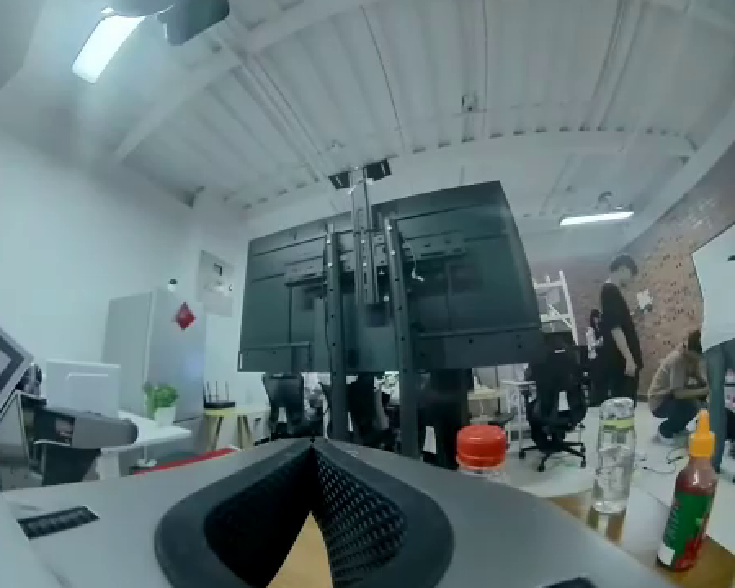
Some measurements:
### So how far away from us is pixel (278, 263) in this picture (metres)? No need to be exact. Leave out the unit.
1.1

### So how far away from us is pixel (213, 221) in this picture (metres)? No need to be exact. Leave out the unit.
2.3

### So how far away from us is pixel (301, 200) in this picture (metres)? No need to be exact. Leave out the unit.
2.6

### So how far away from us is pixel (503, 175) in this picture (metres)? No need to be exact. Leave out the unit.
2.6

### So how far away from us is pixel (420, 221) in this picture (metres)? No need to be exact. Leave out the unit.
1.0

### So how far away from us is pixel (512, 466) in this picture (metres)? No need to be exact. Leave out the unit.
1.9

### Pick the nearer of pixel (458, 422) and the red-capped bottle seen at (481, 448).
red-capped bottle seen at (481, 448)

